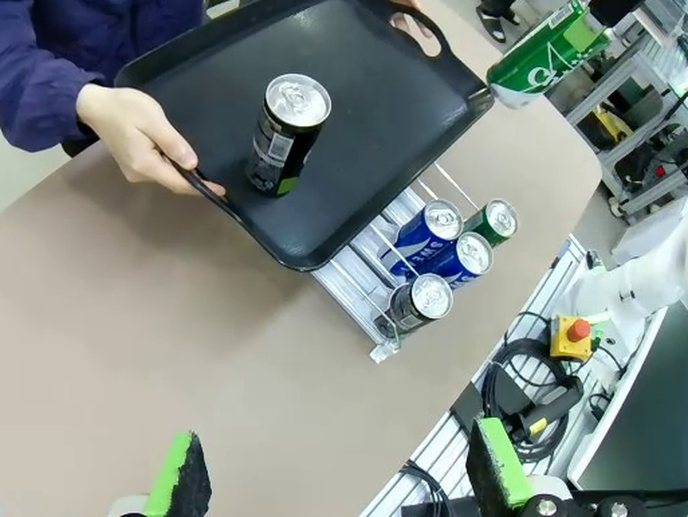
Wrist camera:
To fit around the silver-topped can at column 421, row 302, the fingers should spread 50 millimeters.
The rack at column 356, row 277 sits 641 millimeters from the camera.
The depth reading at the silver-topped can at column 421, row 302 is 522 millimeters.
